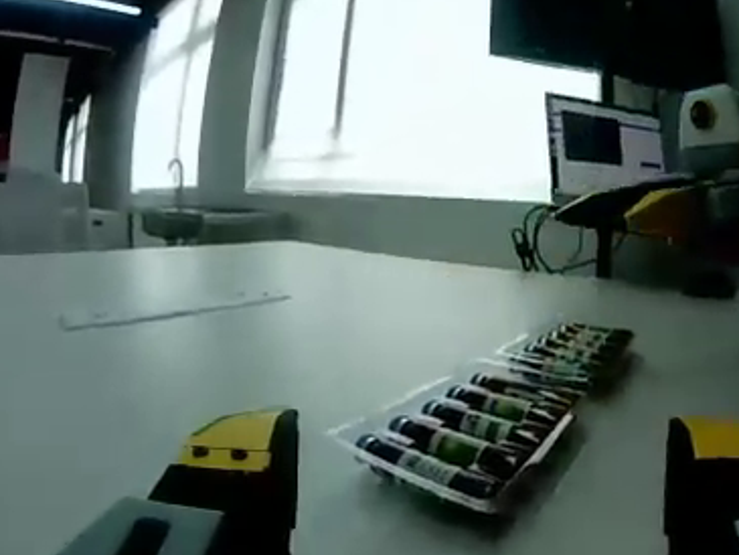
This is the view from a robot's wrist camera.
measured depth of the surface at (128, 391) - 24.9 cm
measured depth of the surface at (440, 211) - 141.4 cm
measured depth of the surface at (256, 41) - 218.4 cm
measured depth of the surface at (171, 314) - 43.2 cm
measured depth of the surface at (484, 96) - 129.3 cm
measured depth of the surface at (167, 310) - 44.6 cm
